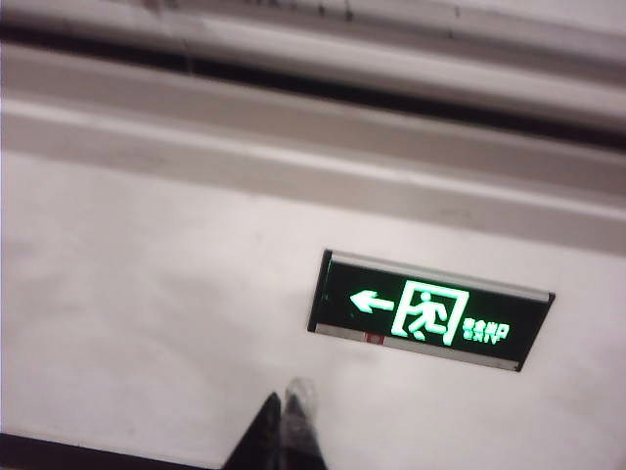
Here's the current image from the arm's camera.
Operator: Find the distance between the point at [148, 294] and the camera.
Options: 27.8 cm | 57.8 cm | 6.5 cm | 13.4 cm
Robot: 57.8 cm
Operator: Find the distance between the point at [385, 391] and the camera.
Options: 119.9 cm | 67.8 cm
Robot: 67.8 cm
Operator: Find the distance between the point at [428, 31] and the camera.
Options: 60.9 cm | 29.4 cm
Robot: 29.4 cm
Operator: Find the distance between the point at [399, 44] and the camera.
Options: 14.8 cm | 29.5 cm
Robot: 29.5 cm
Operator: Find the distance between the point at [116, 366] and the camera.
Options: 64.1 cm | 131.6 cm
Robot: 64.1 cm
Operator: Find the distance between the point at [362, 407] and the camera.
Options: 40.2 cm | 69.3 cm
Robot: 69.3 cm
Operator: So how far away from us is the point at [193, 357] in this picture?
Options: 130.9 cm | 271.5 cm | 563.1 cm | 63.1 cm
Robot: 63.1 cm
